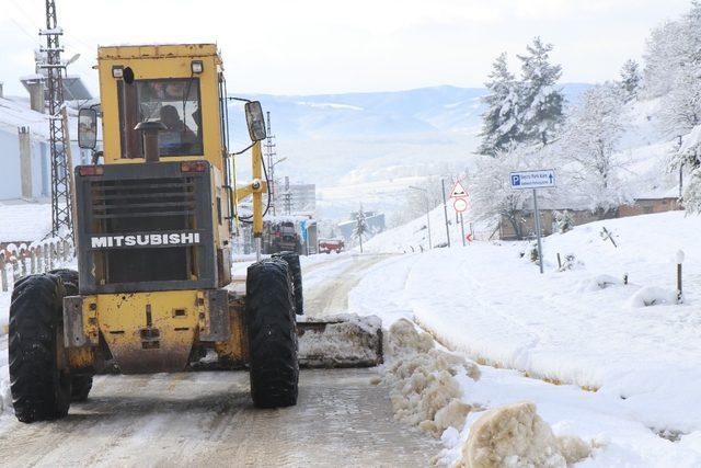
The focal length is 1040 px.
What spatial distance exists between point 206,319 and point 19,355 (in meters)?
1.53

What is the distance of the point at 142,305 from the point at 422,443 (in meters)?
2.67

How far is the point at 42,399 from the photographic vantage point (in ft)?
27.3

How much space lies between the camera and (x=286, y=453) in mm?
6852

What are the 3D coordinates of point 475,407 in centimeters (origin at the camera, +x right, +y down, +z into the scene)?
(88, 122, 729)

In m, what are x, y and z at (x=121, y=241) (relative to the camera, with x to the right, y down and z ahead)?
(-1.87, 0.06, 8.45)

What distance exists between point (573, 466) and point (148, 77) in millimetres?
6097

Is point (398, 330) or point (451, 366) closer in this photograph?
point (451, 366)

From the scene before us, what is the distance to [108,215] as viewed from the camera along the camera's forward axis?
8438 mm

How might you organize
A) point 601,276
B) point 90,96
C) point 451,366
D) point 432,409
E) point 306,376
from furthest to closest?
1. point 90,96
2. point 601,276
3. point 306,376
4. point 451,366
5. point 432,409

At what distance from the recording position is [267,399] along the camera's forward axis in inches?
340

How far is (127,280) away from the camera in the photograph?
8.56 meters

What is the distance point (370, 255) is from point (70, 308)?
48581mm

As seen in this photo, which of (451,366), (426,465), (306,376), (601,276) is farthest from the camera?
(601,276)

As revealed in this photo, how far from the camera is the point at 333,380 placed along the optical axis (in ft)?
33.8

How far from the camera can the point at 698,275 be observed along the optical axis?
22.3m

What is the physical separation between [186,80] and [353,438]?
4.27 meters

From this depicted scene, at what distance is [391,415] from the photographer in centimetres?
807

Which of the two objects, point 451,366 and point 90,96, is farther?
point 90,96

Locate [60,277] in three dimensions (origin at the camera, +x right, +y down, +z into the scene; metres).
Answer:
(-2.51, 0.38, 8.98)

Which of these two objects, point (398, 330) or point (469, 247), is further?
point (469, 247)

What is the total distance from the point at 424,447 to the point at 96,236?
3.34 meters

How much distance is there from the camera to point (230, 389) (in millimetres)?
10062
